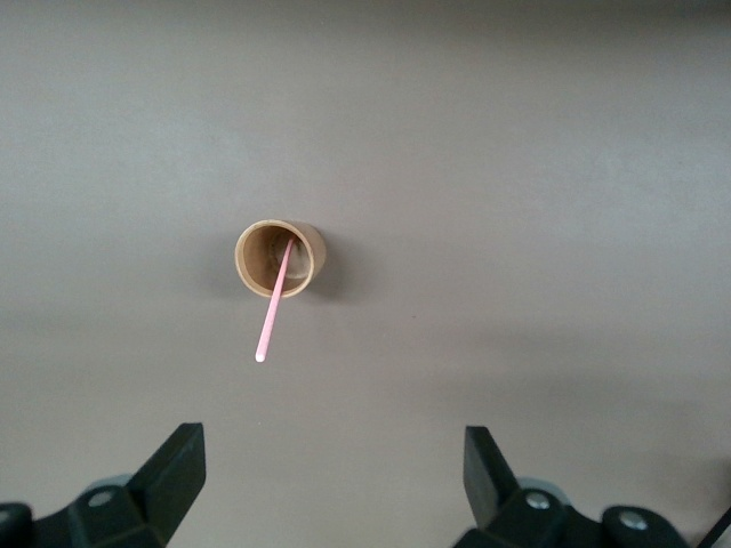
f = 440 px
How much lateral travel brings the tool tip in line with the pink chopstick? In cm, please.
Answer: Left 8.1 cm.
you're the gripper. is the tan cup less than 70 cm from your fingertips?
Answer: Yes.
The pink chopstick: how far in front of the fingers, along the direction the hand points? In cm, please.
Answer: 25.0 cm.
